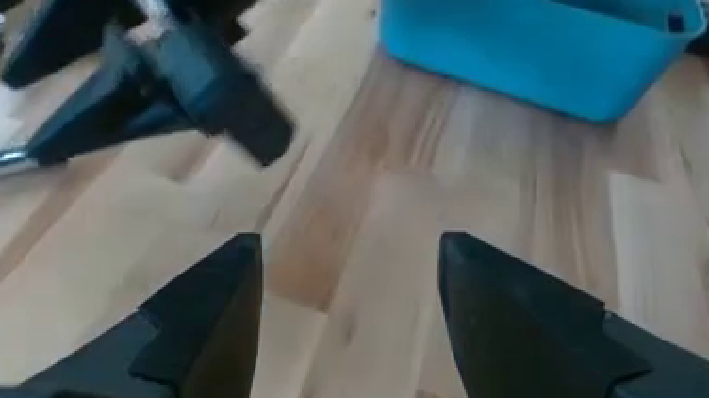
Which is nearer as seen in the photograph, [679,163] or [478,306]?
[478,306]

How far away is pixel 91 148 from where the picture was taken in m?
0.254

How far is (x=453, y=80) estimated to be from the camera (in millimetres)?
432

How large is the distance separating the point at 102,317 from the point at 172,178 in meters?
0.088

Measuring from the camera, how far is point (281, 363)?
0.253 metres

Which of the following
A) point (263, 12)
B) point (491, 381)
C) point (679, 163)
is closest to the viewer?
point (491, 381)

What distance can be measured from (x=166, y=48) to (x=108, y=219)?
119mm

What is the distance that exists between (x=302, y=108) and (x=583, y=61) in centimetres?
17.6

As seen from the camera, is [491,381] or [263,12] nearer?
[491,381]

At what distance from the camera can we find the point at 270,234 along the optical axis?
0.300 m

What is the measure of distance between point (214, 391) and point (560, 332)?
40mm

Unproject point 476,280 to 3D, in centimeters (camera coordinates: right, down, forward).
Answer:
(1.8, 1.2, 9.2)

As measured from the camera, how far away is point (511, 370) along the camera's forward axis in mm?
83

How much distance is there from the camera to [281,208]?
0.314m

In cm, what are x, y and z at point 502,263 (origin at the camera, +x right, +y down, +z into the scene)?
(2.2, 0.9, 9.4)

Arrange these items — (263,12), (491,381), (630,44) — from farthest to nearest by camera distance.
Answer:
(263,12) > (630,44) > (491,381)

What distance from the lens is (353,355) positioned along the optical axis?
0.863ft

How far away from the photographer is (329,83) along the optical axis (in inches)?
15.77

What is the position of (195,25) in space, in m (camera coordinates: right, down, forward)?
(-0.055, -0.060, 0.204)

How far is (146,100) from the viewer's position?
9.61 inches

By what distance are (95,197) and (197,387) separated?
25.6 centimetres

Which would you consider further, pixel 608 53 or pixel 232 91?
pixel 608 53

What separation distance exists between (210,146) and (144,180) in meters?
0.044
